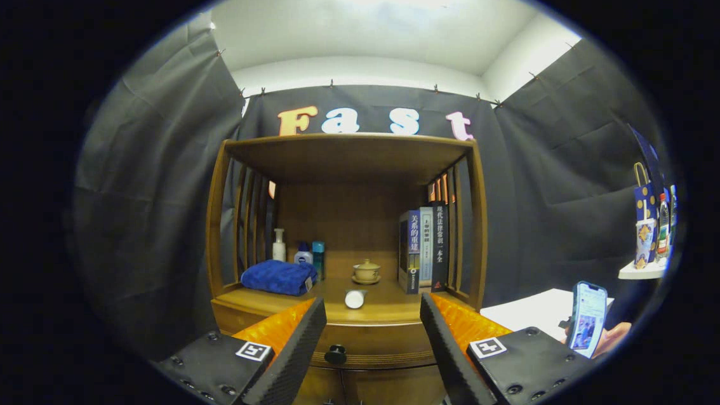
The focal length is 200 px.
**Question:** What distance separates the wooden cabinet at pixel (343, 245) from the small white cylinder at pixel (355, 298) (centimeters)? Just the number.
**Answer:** 34.3

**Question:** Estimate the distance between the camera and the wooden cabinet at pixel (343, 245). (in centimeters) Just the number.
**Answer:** 77.8

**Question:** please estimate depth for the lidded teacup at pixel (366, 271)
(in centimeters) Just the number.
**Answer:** 67.0

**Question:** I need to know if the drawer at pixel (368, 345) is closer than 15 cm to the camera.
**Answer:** No.

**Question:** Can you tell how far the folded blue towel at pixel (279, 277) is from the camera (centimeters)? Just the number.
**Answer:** 51.1

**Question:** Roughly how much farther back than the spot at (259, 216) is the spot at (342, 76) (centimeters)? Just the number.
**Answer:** 55.5

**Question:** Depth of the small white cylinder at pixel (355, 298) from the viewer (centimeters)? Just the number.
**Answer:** 44.9

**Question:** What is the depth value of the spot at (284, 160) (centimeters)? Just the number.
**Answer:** 55.3

